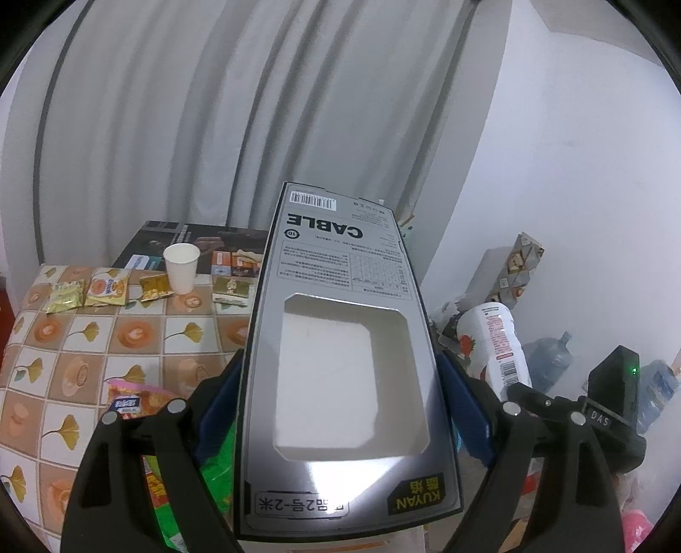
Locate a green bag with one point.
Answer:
(213, 477)

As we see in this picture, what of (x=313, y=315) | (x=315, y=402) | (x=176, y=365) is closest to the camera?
(x=315, y=402)

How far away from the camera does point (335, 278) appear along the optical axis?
0.398ft

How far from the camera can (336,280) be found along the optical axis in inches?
4.74

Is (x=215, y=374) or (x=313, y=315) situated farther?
(x=215, y=374)

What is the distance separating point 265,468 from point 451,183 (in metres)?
1.466

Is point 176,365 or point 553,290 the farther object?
point 553,290

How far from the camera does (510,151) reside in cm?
119.3

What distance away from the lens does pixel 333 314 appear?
11.2cm

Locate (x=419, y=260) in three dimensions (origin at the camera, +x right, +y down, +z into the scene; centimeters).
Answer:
(44.5, -15.3, 144.2)

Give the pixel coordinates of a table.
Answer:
(85, 340)

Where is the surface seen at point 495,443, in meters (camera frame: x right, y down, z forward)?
(0.048, 0.049, 0.061)

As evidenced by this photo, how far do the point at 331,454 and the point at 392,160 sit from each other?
1553mm

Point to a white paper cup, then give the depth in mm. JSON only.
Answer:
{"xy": [182, 263], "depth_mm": 414}

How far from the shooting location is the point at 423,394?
0.313 ft

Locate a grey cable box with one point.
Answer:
(345, 340)

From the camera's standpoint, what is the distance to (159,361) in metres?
0.312

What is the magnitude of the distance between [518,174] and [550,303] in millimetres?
867

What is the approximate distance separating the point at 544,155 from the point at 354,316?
193.6cm

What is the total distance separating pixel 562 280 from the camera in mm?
1175

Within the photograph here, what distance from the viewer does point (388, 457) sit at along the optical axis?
76mm
